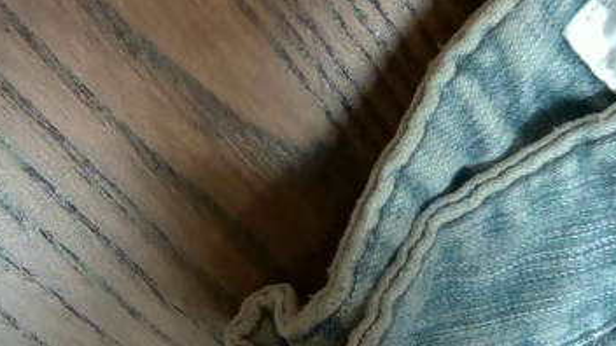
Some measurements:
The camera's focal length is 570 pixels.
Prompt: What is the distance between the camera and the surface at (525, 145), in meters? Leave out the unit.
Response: 0.089

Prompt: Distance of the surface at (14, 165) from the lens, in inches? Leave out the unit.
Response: 3.4

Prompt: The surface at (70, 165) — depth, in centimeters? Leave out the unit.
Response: 8.8

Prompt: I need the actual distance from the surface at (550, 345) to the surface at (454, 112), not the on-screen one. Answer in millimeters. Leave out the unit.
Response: 49

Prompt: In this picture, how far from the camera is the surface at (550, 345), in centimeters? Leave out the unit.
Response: 10.1

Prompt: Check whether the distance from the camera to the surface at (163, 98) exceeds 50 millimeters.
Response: yes

